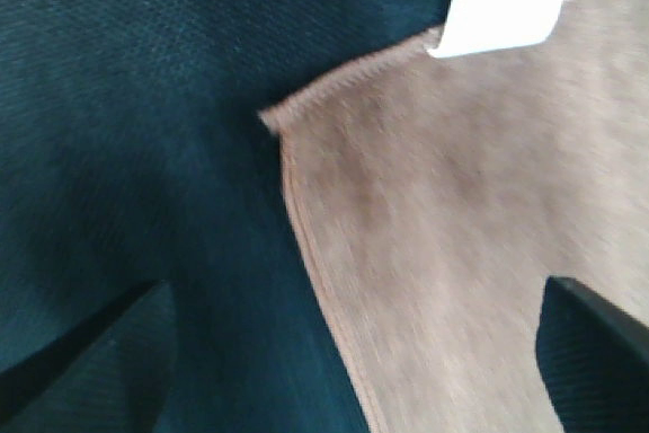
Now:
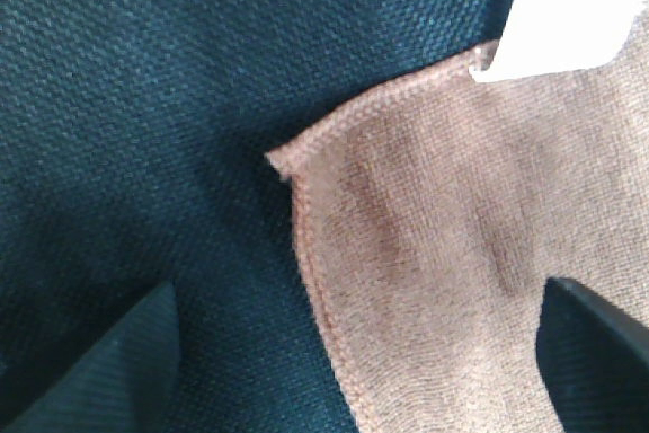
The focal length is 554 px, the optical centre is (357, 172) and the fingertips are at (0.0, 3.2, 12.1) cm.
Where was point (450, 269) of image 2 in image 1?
[415, 216]
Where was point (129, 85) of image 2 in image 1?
[146, 61]
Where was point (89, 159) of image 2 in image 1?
[114, 123]
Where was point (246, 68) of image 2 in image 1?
[241, 47]
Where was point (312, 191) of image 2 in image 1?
[297, 148]
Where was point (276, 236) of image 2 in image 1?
[269, 187]
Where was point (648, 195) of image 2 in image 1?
[581, 154]
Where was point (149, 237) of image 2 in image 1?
[163, 188]
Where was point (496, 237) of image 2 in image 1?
[454, 190]
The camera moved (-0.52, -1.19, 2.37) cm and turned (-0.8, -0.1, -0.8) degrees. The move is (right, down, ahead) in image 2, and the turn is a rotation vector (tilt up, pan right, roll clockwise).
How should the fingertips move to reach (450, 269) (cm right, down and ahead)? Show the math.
Same point in image 1: (415, 216)
Lens distortion: small
Without the rotation = (415, 216) rotated by (0.8, 0.1, 0.8) degrees = (415, 209)
Shift in y = 209 - 269 = -60 px
Pixels from centre = 209 - 172 = 37 px
Depth = (focal length * move down - pixels from centre * move ahead) / shift = (554 * (-1.19) - 37 * 2.37) / (-60) = (-659.26 - 87.69) / (-60) = -746.95 / (-60) = 12.4 cm
Right of the camera = (x - centre x) * depth / focal length = (450 - 357) * 12.4 / 554 = 2.1 cm
Down from the camera = (y - centre y) * depth / focal length = (269 - 172) * 12.4 / 554 = 2.2 cm
Offset = (right, down, depth) - fingertips = (2.1, 2.2, 12.4) - (0.0, 3.2, 12.1) = (2.1, -1.0, 0.3) cm
Between the fingers? maybe
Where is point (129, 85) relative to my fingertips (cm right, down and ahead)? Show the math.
Same point in image 1: (146, 61)
Lens distortion: small
Without the rotation = (146, 61) rotated by (0.8, 0.1, 0.8) degrees = (148, 50)
Shift in y = 50 - 85 = -35 px
Pixels from centre = 50 - 172 = -122 px
Depth = (focal length * move down - pixels from centre * move ahead) / shift = (554 * (-1.19) - (-122) * 2.37) / (-35) = (-659.26 - (-289.14)) / (-35) = -370.12 / (-35) = 10.6 cm
Right of the camera = (x - centre x) * depth / focal length = (129 - 357) * 10.6 / 554 = -4.4 cm
Down from the camera = (y - centre y) * depth / focal length = (85 - 172) * 10.6 / 554 = -1.7 cm
Offset = (right, down, depth) - fingertips = (-4.4, -1.7, 10.6) - (0.0, 3.2, 12.1) = (-4.4, -4.9, -1.5) cm
Between the fingers? no
